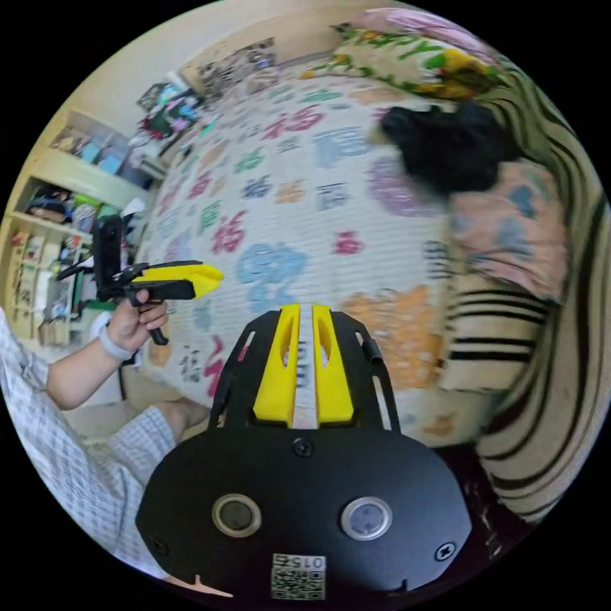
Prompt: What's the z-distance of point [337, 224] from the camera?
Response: 30.4 cm, roughly.

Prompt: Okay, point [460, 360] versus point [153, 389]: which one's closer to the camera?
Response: Point [460, 360], it seems.

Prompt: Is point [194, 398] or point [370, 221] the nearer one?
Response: Should be point [370, 221].

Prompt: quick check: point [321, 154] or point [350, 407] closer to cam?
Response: The nearer one is point [350, 407].

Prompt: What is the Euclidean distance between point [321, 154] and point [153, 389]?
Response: It's about 95.4 cm.

